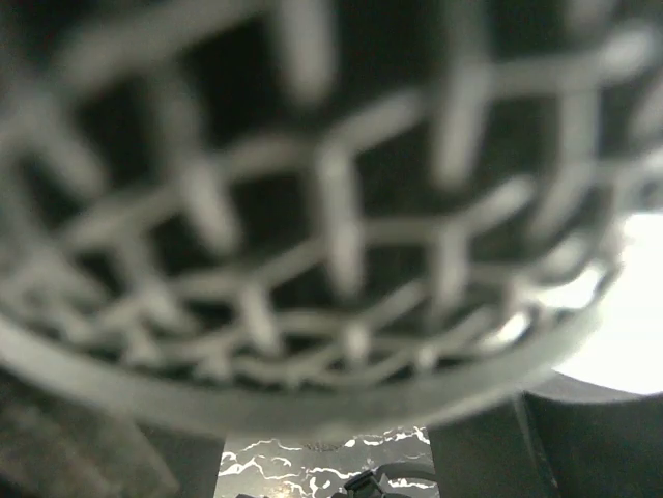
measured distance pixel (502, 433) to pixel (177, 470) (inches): 2.6
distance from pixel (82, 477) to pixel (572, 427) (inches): 2.7
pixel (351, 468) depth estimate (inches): 22.7
